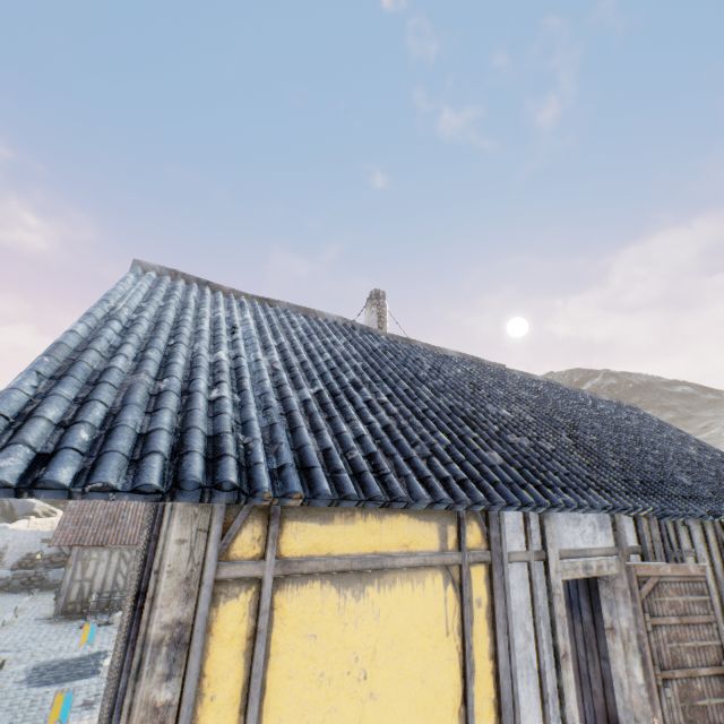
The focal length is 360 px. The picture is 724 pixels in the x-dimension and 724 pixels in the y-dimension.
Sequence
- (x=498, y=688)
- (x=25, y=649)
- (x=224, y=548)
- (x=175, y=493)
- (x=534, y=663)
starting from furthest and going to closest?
(x=25, y=649), (x=534, y=663), (x=498, y=688), (x=224, y=548), (x=175, y=493)

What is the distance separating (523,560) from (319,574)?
2.18 meters

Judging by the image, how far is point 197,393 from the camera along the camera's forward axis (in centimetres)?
265

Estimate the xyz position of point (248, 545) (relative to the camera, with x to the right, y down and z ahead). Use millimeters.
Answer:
(-775, 1253, 2467)

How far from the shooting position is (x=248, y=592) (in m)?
2.39

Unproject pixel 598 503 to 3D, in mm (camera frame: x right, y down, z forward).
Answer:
(2235, 1339, 3414)

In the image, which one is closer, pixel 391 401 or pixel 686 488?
pixel 391 401

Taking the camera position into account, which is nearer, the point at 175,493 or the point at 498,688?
the point at 175,493

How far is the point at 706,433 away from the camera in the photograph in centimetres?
6844

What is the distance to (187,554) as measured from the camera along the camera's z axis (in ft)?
7.50

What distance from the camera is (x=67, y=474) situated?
1.66 meters

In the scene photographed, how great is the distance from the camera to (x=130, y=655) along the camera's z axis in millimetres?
2197

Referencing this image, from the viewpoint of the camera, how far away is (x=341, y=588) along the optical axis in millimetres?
2689

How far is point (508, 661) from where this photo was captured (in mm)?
3188

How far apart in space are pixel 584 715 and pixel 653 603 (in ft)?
7.12

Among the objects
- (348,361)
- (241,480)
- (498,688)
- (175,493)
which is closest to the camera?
(175,493)

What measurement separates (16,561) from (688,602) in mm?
30045

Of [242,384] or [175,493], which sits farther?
[242,384]

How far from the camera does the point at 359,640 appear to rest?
104 inches

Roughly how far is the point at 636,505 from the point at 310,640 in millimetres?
3474

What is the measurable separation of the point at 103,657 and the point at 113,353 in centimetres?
1620

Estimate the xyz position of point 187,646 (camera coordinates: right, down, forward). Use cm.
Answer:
(-104, 170, 216)

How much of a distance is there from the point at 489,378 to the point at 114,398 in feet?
20.5
